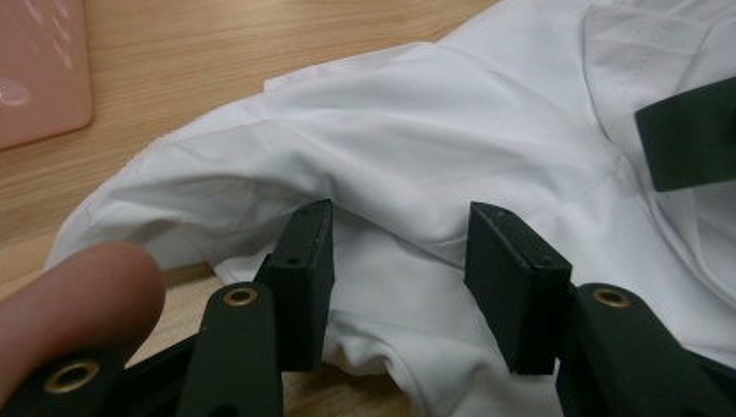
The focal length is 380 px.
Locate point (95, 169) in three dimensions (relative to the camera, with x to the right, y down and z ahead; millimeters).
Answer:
(-92, -13, 128)

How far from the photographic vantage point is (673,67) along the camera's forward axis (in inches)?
6.23

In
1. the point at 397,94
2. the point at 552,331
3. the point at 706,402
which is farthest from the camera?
the point at 397,94

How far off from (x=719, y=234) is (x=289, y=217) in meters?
0.114

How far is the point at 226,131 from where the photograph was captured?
0.094 meters

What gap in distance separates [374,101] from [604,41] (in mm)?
119

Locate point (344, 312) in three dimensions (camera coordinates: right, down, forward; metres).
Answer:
(-0.006, 0.025, 0.091)

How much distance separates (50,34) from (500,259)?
146 millimetres

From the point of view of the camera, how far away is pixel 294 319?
0.071 meters

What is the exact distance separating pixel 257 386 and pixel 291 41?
0.155 meters

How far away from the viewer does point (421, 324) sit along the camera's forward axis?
0.090 metres

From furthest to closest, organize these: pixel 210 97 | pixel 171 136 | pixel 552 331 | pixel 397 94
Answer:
pixel 210 97 > pixel 397 94 > pixel 171 136 > pixel 552 331

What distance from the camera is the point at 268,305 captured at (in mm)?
65

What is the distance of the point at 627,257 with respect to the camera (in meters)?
0.099

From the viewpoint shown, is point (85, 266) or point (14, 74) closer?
point (85, 266)

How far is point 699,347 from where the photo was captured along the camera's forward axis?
88mm

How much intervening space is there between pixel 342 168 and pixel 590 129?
0.095 m

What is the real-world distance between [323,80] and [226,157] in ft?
0.140

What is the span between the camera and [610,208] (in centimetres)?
10.9

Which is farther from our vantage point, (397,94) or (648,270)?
(397,94)

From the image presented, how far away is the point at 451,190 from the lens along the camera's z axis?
0.107 meters

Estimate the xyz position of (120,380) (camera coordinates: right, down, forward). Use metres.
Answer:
(-0.035, 0.024, 0.053)

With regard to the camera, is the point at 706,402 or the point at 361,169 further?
the point at 361,169
